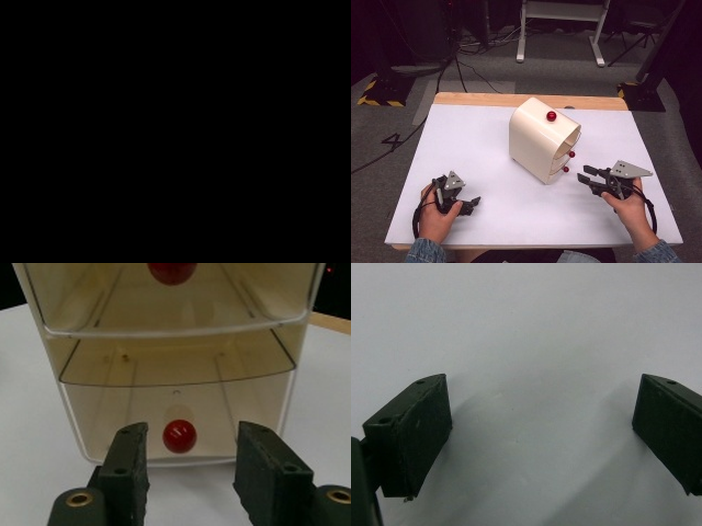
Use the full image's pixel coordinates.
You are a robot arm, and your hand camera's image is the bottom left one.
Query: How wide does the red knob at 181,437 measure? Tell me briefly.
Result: It's about 1.7 cm across.
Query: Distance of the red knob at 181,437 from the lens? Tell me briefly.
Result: Approximately 15.2 cm.
